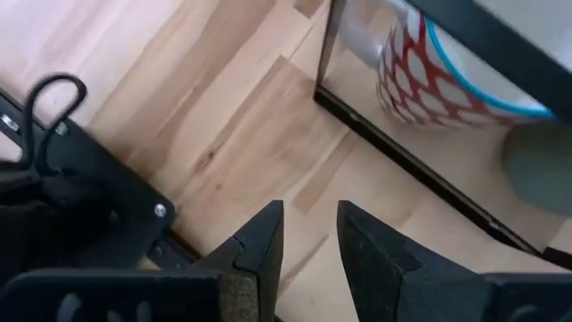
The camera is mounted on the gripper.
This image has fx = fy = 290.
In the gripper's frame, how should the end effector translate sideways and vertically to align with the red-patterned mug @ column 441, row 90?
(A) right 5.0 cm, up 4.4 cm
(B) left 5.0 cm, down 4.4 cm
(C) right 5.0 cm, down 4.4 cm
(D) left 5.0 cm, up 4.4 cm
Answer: (A) right 5.0 cm, up 4.4 cm
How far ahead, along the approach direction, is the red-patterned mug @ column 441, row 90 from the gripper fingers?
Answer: 1.9 cm.
